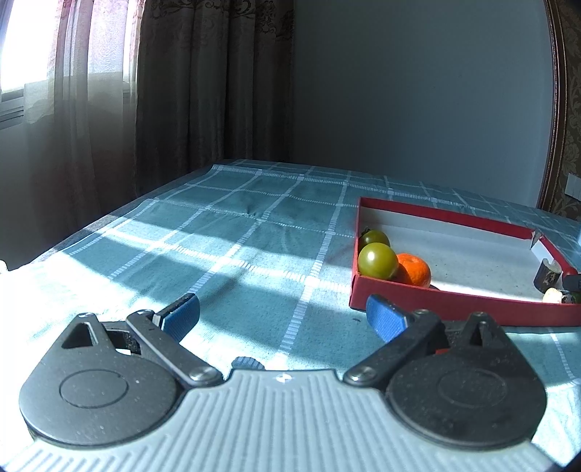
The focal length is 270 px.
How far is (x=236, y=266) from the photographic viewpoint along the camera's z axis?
0.838 feet

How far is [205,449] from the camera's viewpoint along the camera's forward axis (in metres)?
0.036

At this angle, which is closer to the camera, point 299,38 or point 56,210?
point 56,210

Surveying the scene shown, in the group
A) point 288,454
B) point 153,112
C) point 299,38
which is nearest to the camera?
point 288,454

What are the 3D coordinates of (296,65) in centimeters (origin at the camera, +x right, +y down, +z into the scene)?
(6.1, -80.8, 115.0)

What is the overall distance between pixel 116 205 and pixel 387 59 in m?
1.185

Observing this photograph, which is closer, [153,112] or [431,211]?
[431,211]

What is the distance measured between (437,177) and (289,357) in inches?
44.82

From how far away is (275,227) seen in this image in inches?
13.15

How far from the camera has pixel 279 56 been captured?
3.583ft

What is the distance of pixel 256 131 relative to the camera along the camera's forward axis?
114.2cm

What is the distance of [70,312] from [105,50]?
0.738 metres

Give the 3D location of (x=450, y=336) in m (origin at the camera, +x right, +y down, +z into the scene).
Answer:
(0.061, 0.039, 0.081)

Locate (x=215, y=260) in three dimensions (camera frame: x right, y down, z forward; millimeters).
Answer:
(-69, 29, 264)

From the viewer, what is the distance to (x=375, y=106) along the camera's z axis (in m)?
1.059

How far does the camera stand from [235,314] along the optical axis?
19.9cm

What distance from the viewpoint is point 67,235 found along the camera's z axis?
571 millimetres

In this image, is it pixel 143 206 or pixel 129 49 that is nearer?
pixel 143 206

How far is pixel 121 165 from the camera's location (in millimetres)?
671

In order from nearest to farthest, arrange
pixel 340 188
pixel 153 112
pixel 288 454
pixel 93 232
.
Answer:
pixel 288 454 → pixel 93 232 → pixel 340 188 → pixel 153 112

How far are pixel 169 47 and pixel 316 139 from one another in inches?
31.75

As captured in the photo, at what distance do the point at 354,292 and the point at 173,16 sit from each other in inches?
36.73

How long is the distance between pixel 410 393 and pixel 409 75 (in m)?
1.231
